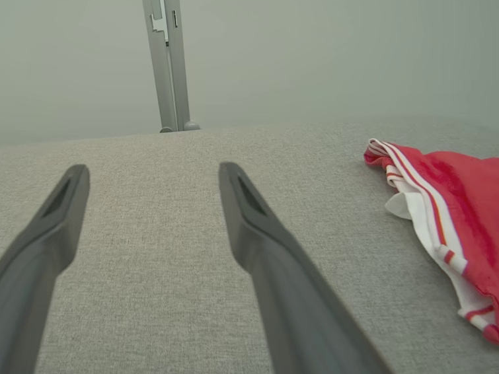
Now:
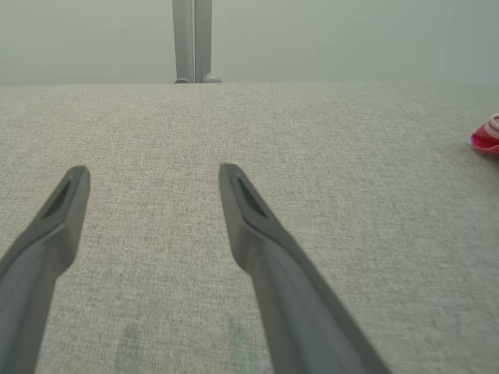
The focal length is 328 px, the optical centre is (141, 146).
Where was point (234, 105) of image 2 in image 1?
[202, 146]
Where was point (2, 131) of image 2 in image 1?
[31, 178]
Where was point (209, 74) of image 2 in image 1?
[189, 122]
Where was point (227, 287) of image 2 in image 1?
[196, 260]
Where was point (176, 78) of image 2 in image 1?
[161, 127]
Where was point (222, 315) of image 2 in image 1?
[192, 276]
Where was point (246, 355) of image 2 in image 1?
[207, 295]
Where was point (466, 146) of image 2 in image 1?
[361, 162]
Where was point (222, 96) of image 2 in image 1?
[194, 140]
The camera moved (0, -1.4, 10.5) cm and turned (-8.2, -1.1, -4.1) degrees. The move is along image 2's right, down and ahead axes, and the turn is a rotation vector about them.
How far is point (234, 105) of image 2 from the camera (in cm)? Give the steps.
Same point in image 1: (202, 146)
Lens distortion: small
Corrected for the turn = (202, 146) rotated by (8.2, 1.1, 4.1) degrees = (211, 103)
Disparity in x = 211 − 234 = -23 px
Pixels from centre = 211 − 141 = 70 px
Depth = (focal length × move right − pixels from centre × move ahead) ÷ disparity = (328 × 0 − 70 × 10.5) ÷ (-23) = (0 − 735) ÷ (-23) = -735 ÷ (-23) = 32.0 cm
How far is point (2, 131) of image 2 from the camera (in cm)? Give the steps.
Same point in image 1: (31, 178)
Lens distortion: small
Corrected for the turn = (31, 178) rotated by (8.2, 1.1, 4.1) degrees = (38, 123)
Disparity in x = 38 − 2 = 36 px
Pixels from centre = 38 − 141 = -103 px
Depth = (focal length × move right − pixels from centre × move ahead) ÷ disparity = (328 × 0 − (-103) × 10.5) ÷ 36 = (0 − (-1081.5)) ÷ 36 = 1081.5 ÷ 36 = 30.0 cm
